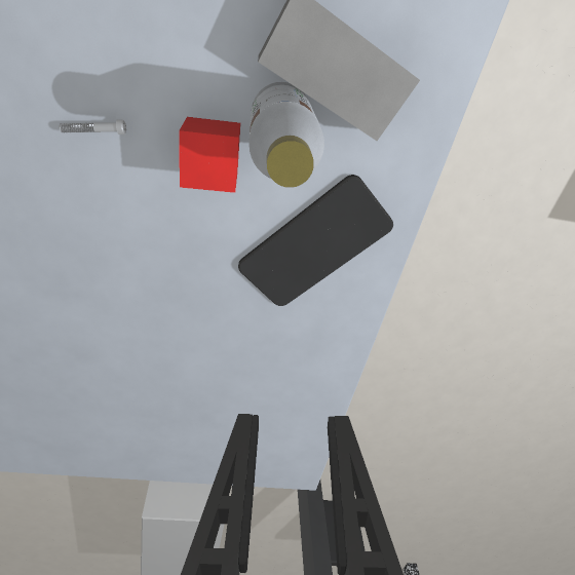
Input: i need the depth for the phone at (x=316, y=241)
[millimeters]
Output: 457 mm
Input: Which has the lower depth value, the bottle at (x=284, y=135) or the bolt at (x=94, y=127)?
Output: the bottle
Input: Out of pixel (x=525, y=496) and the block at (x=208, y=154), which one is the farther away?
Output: pixel (x=525, y=496)
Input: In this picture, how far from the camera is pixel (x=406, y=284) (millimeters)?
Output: 1453 mm
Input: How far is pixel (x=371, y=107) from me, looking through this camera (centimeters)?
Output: 36 cm
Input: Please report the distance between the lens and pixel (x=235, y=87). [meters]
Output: 0.38 m
